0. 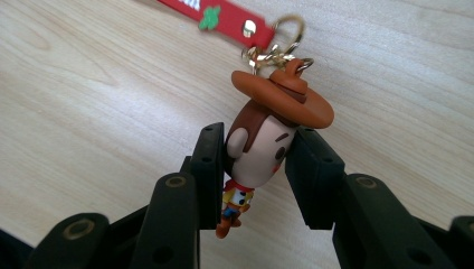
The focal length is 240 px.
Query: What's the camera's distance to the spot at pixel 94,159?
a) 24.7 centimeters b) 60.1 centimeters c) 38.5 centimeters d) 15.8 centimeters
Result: d)
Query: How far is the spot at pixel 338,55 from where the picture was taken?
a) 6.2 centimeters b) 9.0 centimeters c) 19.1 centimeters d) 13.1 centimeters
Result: d)
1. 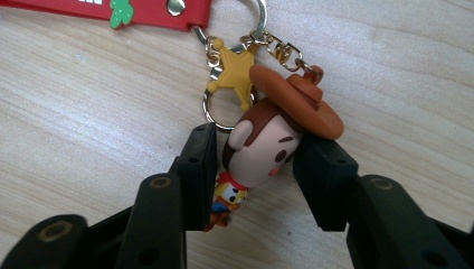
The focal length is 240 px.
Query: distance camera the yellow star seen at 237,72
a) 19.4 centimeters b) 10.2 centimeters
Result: b)
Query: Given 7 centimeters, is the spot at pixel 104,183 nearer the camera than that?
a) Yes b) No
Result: b)
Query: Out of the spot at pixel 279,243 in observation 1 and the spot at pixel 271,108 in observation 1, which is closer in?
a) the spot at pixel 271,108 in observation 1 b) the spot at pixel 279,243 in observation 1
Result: a)
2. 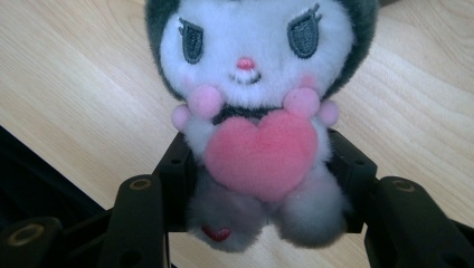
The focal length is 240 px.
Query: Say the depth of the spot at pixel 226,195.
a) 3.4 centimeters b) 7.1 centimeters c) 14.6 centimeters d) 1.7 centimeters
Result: b)
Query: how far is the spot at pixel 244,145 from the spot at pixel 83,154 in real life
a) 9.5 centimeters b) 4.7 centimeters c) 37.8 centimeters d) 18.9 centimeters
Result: d)
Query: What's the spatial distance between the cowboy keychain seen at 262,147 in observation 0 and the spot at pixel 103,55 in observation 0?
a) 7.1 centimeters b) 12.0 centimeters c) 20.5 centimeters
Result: b)
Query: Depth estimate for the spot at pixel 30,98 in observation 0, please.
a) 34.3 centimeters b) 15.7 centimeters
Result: b)
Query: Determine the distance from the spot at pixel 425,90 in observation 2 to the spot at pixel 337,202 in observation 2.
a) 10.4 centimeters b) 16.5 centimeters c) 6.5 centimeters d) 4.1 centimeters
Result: b)
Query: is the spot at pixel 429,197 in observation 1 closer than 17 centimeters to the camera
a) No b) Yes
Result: b)
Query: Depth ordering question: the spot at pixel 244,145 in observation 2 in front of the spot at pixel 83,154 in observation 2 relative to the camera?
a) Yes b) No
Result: a)
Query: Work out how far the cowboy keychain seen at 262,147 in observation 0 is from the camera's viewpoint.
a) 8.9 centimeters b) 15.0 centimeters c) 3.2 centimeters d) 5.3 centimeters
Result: a)
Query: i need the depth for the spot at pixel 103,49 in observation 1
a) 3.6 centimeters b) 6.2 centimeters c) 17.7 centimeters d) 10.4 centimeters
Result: d)
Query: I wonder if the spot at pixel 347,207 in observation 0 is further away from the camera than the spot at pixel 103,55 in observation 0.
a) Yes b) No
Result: b)
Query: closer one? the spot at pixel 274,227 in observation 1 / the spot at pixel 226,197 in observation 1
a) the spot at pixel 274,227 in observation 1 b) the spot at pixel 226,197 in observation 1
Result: b)
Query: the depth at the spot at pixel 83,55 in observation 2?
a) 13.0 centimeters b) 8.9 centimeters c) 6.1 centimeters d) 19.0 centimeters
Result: d)
